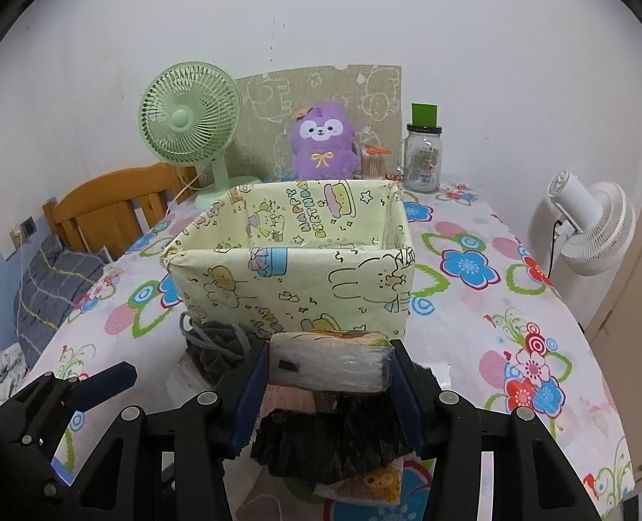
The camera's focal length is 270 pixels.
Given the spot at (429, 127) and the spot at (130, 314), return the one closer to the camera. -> the spot at (130, 314)
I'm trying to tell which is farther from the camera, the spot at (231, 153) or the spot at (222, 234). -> the spot at (231, 153)
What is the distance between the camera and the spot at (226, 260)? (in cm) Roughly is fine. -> 18 cm
